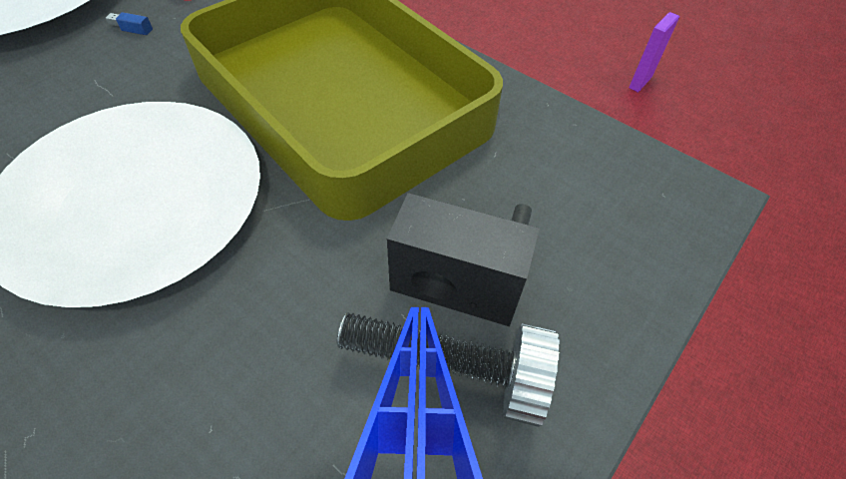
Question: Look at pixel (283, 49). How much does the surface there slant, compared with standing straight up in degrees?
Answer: 90

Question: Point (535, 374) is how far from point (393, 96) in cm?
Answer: 25.7

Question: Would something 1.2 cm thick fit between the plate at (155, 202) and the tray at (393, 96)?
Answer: No.

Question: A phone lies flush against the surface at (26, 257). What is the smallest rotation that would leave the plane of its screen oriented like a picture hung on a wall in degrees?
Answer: 67

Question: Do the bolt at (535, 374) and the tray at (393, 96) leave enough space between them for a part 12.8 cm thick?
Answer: No.

